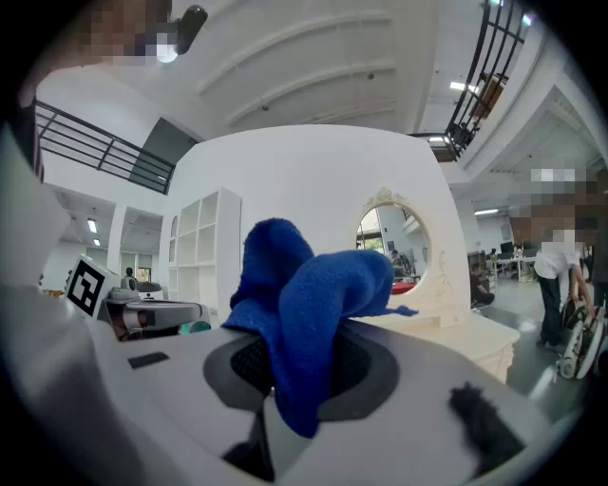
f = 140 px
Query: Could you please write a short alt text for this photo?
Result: A fisheye view of a bright indoor space with a crumpled blue cloth in front of a white wall and an ornate mirror.
Query: quick q: the point at (304, 313) under 4 centimetres from the cam? Write 1 for yes and 0 for no.
Result: 0
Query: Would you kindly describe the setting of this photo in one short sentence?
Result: It is a large, bright indoor space with white walls, upper railings and office-like areas in the background.
Query: Ranking pixel (295, 203) and pixel (181, 222) by distance from the camera, which comes out farther?
Result: Pixel (181, 222).
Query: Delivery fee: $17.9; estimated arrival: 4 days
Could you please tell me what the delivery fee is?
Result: $17.9
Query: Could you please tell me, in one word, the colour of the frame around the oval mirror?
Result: Cream
